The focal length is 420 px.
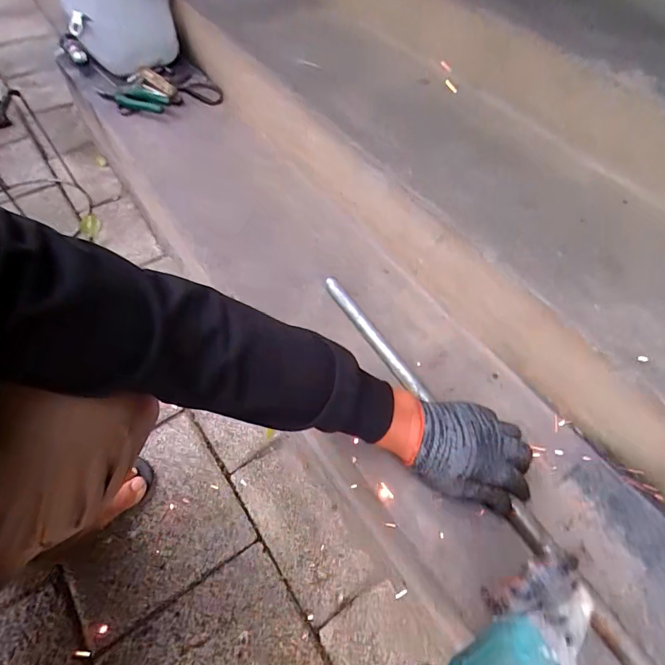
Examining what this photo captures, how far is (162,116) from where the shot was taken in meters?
0.866

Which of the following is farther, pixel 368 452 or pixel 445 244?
pixel 445 244

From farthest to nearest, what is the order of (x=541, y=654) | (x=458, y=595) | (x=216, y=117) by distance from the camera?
(x=216, y=117), (x=458, y=595), (x=541, y=654)

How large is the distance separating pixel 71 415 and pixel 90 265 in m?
0.111

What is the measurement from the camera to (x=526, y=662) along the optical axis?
0.347 m

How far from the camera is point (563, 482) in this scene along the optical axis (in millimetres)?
508

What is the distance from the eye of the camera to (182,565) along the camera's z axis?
60.6 centimetres

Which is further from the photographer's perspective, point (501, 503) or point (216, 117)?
point (216, 117)

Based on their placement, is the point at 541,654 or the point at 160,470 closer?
the point at 541,654

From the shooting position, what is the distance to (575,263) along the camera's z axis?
0.558 metres

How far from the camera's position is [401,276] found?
0.667 meters

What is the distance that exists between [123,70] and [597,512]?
3.776 ft

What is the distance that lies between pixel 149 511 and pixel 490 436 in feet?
1.676

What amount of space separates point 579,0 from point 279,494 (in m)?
0.949

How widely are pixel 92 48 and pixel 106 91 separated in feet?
0.279

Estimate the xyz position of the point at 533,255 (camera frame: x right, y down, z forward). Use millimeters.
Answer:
(255, -97, 537)

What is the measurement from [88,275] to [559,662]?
0.464 meters

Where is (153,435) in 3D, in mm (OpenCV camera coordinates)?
(-299, 172, 706)

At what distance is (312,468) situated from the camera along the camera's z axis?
69.1cm

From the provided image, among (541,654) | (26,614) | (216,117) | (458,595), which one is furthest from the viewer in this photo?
(216,117)

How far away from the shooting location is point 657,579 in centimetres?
45.6

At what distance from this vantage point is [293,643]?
22.13 inches

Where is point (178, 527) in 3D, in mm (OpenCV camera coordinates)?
(-231, 292, 634)
